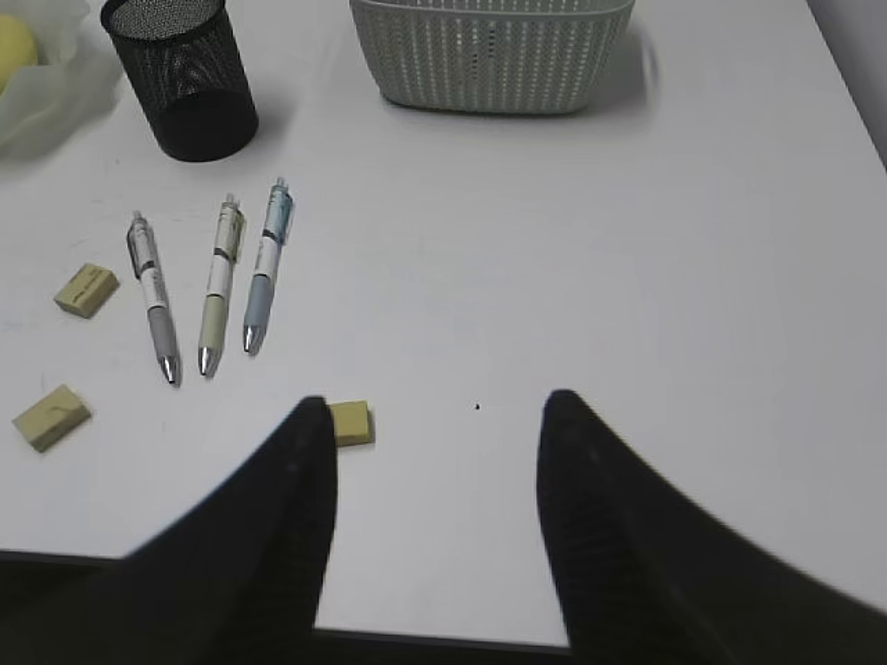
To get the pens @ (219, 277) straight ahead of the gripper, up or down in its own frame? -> down
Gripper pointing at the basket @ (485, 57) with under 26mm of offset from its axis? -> Nope
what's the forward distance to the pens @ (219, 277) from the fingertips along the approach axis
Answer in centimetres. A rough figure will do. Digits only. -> 30
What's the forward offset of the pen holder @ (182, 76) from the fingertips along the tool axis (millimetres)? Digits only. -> 383
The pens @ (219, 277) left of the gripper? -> Yep
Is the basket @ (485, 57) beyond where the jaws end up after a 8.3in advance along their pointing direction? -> Yep
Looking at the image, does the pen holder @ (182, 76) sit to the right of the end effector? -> Nope
